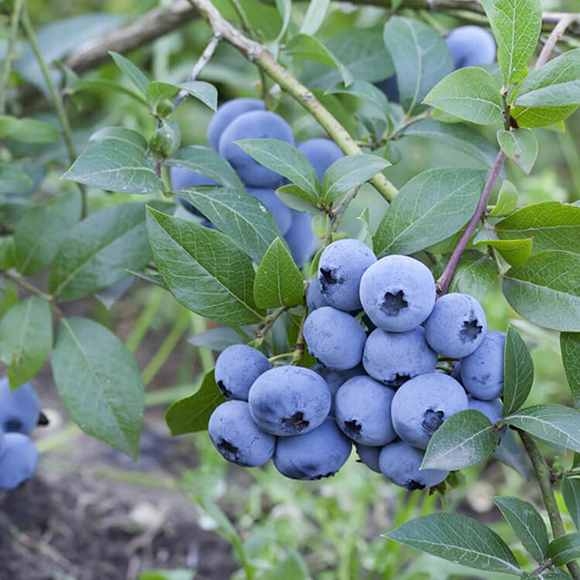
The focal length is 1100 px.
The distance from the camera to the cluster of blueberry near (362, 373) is 216 millimetres.
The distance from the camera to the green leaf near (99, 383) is 283 millimetres.
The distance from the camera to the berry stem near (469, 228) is 230 millimetres.
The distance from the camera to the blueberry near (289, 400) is 205 millimetres.
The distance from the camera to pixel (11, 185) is 310 millimetres.
